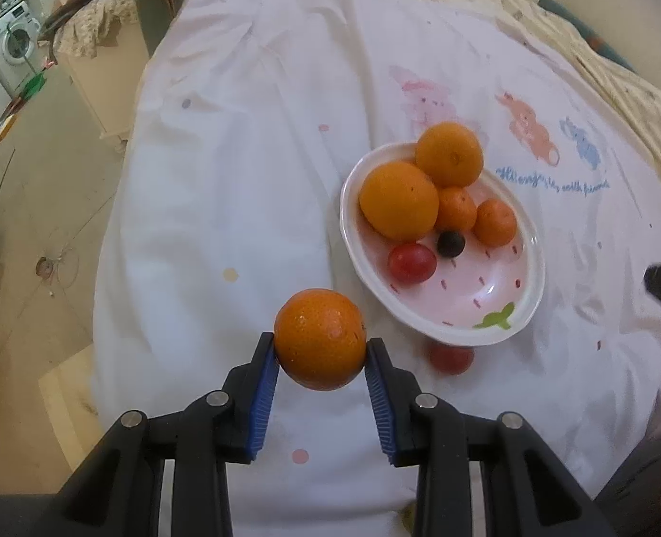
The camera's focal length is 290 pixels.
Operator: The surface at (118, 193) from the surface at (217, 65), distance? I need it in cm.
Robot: approx. 18.0 centimeters
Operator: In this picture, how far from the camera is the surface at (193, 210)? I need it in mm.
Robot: approx. 194 millimeters
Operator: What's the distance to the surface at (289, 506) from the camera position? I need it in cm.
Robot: approx. 13.9 centimeters
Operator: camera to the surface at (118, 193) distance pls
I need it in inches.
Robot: approx. 8.7 inches
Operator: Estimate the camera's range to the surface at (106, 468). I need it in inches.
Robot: approx. 1.7 inches
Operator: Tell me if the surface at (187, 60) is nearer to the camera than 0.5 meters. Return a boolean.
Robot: true
